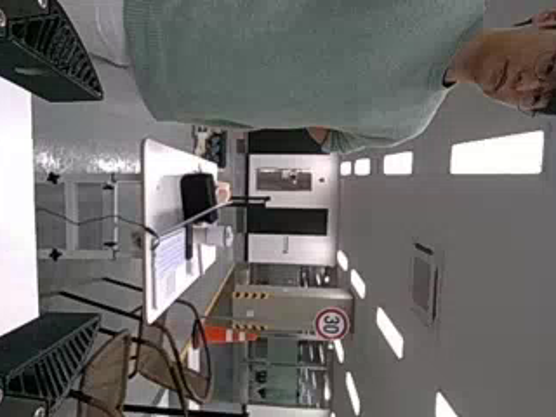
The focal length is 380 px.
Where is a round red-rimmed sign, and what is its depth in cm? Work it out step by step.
Position in the image: (332, 320)
Edges: (315, 324), (348, 324)
Size in pixels = 348 - 315 = 33 px
Actual size ≈ 43.5 cm
Depth = focal length × actual size / size in pixels = 380 × 43.5 / 33 = 500.9 cm
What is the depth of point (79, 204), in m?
2.090
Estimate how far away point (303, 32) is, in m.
0.684
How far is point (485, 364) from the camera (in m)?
2.941
